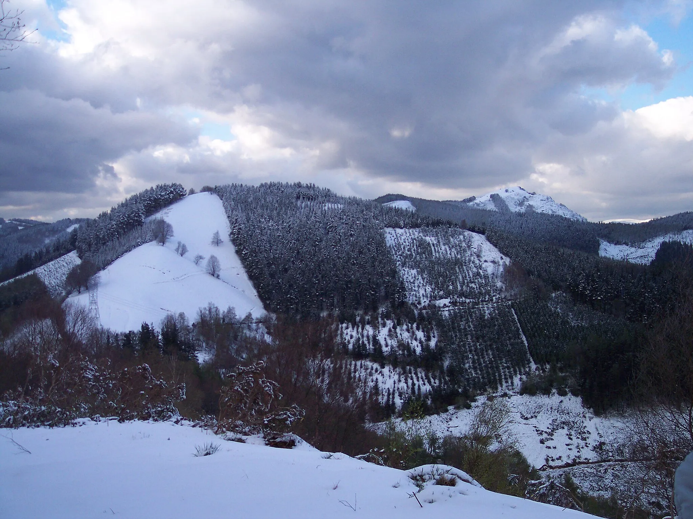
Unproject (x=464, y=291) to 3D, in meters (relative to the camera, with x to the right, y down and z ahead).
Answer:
(20.01, 5.44, 63.94)

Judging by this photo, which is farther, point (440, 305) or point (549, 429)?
point (440, 305)

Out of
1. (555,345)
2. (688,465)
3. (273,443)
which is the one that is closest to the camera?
(688,465)

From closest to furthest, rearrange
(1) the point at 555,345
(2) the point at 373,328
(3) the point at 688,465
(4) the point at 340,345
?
(3) the point at 688,465 < (4) the point at 340,345 < (1) the point at 555,345 < (2) the point at 373,328

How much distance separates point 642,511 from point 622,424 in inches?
981

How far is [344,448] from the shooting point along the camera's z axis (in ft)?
44.0

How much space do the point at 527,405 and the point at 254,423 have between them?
111ft

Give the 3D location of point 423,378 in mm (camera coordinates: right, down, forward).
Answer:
(8496, 13106, 41281)

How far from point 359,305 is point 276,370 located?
49730 millimetres

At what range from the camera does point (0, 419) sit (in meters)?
6.76

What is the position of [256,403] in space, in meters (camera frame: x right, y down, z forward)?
(-1.90, 3.04, 7.94)

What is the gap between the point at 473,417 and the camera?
3072 centimetres

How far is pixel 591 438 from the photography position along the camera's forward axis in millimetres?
27844

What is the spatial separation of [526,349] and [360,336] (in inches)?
800

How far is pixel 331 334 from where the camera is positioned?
2447cm

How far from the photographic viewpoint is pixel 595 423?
29.9m

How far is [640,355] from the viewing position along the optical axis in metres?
16.3

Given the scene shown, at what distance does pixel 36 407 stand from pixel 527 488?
10971 mm

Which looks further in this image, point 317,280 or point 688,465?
point 317,280

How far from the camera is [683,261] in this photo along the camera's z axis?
11.9 metres

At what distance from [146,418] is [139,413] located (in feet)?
0.76

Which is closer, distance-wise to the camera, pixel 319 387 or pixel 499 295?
pixel 319 387

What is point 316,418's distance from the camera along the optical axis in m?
13.1
